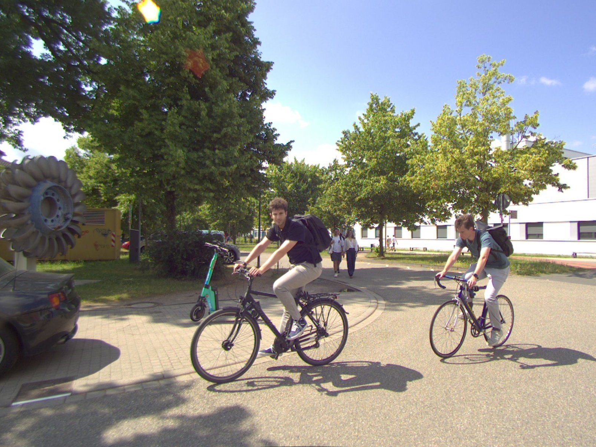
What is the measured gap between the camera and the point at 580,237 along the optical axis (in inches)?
1147

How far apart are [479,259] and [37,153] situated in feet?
32.1

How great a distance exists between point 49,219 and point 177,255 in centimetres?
325

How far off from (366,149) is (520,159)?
25.8ft

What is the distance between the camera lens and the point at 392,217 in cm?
3022

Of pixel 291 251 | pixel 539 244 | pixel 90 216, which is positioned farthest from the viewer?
pixel 539 244

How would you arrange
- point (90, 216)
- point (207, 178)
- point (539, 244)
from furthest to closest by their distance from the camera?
point (539, 244) → point (90, 216) → point (207, 178)

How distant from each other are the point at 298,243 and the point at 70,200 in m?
8.78

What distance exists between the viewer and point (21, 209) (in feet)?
27.9

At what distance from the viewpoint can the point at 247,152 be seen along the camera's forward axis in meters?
11.6

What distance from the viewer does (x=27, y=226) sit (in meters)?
8.53

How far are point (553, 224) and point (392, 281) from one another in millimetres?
27262

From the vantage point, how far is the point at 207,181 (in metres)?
10.5

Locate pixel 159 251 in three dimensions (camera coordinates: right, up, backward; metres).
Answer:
(-3.95, -0.77, -10.55)

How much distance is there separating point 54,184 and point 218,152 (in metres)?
4.18

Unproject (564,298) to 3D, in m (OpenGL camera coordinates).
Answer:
(5.92, -1.60, -8.01)

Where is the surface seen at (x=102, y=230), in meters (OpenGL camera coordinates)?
(-9.77, -0.34, -18.53)

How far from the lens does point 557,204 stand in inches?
1213

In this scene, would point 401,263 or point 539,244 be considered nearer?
point 401,263

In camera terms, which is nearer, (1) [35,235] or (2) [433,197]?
(1) [35,235]

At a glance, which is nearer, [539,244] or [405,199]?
[405,199]

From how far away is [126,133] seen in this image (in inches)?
435

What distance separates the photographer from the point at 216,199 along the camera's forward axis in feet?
35.1
